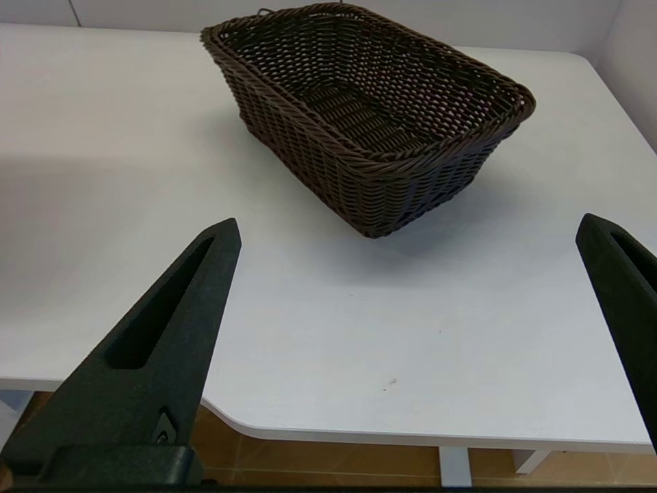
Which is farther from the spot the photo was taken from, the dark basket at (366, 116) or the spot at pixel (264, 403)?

dark basket at (366, 116)

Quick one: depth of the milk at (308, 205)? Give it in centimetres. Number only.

Not in frame

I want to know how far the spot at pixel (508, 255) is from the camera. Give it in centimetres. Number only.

35.6

